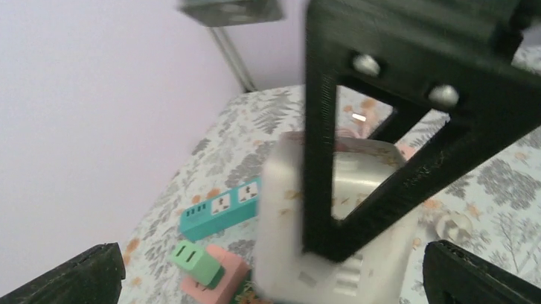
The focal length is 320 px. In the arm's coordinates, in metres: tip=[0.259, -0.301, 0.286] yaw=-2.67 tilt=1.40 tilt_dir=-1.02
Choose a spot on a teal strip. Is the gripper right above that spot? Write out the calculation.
Teal strip: pixel (224, 209)
Going straight down, the gripper lands: below the image
Offset right in the image ≈ -0.190 m
Offset up in the image ≈ 0.296 m
Image right, in the arm's axes = (cos(yaw), sin(yaw)) = (cos(-2.67), sin(-2.67)) = (-0.891, -0.454)
Image up, in the arm's axes = (-sin(yaw), cos(yaw)) = (0.454, -0.891)
Move = offset right × image right + offset up × image up = -0.190 × (-0.891, -0.454) + 0.296 × (0.454, -0.891) = (0.304, -0.177) m
New position = tip + move = (0.259, -0.301) + (0.304, -0.177) = (0.563, -0.478) m
Length of the move = √(0.304² + (-0.177)²) = 0.352 m
Lined up (within 0.02 m)? 0.352 ≥ 0.02, so no
